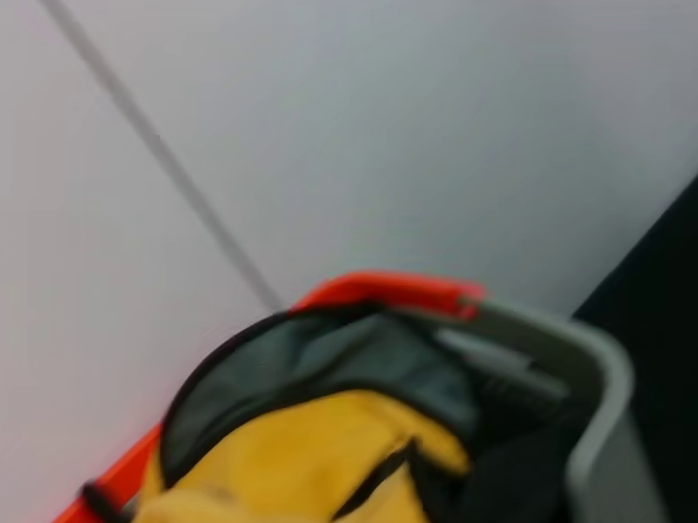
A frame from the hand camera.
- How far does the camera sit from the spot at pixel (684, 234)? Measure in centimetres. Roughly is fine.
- 72 cm
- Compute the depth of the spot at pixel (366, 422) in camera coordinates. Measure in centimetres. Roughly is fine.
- 46 cm
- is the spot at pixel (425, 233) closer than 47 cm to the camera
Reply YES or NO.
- NO
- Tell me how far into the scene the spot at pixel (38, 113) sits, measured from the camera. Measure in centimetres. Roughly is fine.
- 45 cm
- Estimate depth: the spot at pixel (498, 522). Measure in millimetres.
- 313 mm
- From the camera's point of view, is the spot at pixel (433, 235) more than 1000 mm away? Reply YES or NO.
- NO
